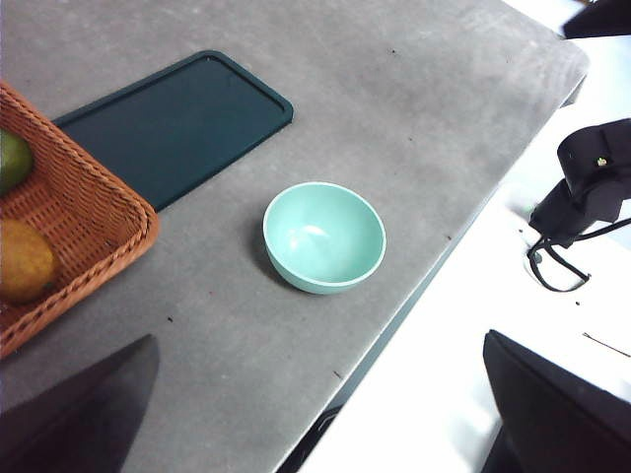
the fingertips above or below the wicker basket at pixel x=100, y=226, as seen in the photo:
below
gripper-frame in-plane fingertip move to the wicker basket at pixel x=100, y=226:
left: 20.7 cm / down: 6.5 cm
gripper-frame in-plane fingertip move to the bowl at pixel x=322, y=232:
left: 0.1 cm / down: 9.5 cm
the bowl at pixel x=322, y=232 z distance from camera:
48.8 cm
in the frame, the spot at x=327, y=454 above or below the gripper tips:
below
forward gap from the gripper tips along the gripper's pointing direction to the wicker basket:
28.9 cm
